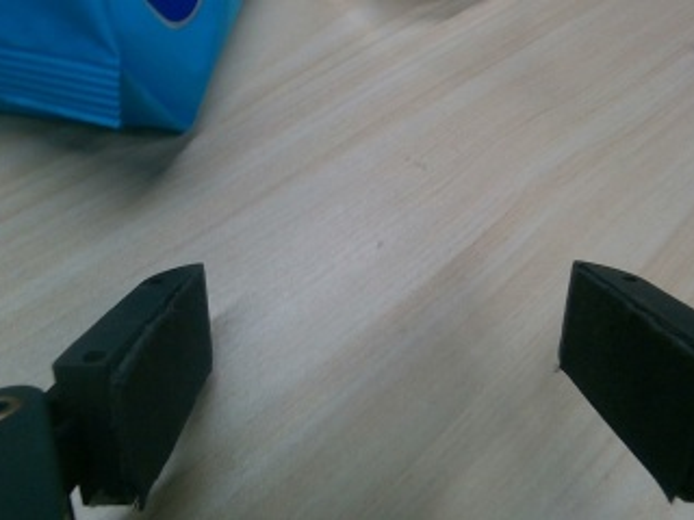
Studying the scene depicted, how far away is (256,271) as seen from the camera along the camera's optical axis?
121 mm

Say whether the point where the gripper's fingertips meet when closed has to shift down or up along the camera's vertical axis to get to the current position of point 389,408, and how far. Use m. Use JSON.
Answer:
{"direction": "down", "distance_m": 0.028}

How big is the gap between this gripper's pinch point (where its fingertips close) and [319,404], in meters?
0.030

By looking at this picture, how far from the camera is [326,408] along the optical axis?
4.31 inches

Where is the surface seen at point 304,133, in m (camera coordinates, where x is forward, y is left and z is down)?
(0.143, 0.013, -0.039)

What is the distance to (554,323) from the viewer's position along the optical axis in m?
0.130

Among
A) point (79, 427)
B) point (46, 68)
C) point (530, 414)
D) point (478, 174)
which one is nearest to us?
point (79, 427)

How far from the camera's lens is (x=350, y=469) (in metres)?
0.105

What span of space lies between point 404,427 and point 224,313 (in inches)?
2.01

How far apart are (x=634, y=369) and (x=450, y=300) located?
55mm

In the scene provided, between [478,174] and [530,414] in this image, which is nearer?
[530,414]

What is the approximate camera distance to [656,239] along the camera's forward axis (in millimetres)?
150

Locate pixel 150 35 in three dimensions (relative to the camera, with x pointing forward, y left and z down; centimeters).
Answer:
(11.2, 4.7, -5.4)

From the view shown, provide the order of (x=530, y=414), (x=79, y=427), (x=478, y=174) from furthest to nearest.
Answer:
1. (x=478, y=174)
2. (x=530, y=414)
3. (x=79, y=427)

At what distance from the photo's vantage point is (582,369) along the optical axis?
3.57 inches

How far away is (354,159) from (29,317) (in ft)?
0.308

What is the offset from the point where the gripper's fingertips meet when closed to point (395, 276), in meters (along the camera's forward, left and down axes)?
(0.014, -0.005, -0.003)

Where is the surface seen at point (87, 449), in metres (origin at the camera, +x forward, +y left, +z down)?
(0.063, 0.035, 0.026)

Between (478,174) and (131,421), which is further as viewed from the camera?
(478,174)

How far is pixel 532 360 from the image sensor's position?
12.4cm

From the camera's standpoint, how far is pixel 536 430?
0.116 meters

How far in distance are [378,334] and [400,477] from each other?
3.3 cm

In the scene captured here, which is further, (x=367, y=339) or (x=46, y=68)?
(x=367, y=339)

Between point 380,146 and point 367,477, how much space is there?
0.308ft

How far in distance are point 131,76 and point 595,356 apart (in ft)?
0.373

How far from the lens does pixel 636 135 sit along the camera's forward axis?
0.170m

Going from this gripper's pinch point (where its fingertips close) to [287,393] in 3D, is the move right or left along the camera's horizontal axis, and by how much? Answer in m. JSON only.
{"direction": "left", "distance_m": 0.022}
